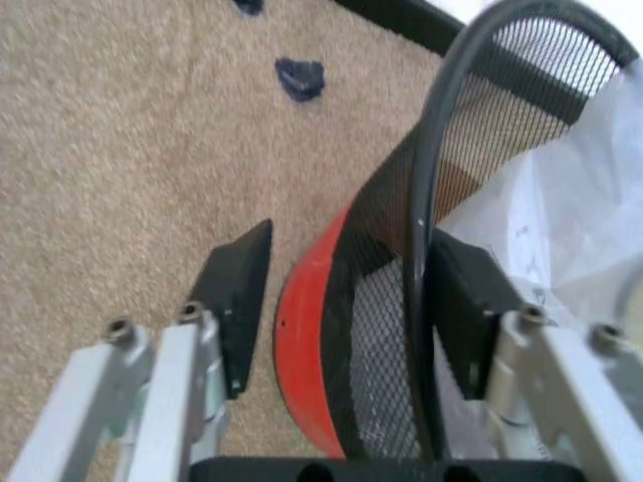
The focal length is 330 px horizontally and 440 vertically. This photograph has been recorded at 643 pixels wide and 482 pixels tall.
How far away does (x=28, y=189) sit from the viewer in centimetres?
27.5

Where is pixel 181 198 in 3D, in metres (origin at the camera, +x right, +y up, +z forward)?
(-0.138, 0.034, 0.325)

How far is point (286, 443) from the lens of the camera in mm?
329

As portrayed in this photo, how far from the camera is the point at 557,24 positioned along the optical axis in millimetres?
175

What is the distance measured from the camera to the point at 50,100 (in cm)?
29.1

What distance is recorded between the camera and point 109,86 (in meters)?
0.312

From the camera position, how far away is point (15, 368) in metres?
0.255

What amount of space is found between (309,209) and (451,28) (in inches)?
11.43

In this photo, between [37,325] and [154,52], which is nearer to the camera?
[37,325]

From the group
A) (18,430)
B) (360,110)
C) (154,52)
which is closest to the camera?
(18,430)

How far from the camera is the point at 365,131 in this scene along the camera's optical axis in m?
0.427

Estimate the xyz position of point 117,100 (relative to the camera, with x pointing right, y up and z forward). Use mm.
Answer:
(-197, 104, 313)

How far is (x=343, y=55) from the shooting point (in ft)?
1.402

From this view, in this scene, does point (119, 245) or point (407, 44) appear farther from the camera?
point (407, 44)

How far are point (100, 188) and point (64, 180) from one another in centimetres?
2.8

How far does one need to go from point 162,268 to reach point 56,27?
0.195 m

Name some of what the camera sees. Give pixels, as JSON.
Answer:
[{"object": "bag", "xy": [573, 201]}]

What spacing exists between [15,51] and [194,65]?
5.84 inches
